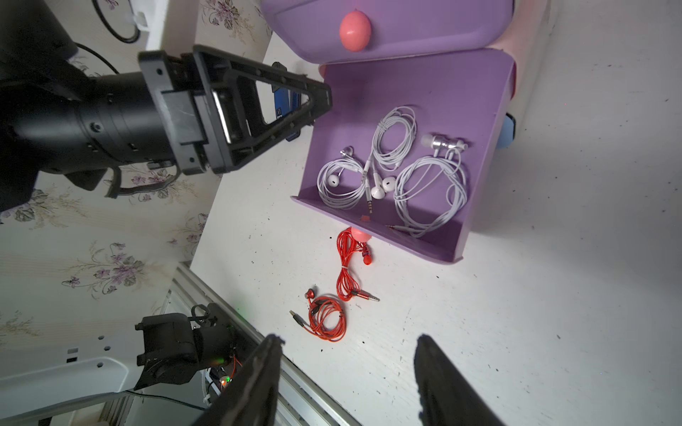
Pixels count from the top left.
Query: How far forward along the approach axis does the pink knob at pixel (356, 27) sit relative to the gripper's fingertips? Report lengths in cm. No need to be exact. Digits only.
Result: 15
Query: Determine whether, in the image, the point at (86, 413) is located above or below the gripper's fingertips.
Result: below
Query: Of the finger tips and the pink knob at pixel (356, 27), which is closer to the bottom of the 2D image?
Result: the finger tips
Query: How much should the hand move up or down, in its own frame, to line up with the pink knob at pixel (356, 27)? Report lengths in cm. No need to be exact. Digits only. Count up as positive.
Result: 12
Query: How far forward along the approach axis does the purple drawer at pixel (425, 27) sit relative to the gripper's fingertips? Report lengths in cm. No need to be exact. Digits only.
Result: 14
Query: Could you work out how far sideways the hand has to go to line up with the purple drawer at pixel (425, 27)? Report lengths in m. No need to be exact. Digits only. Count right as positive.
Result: 0.06
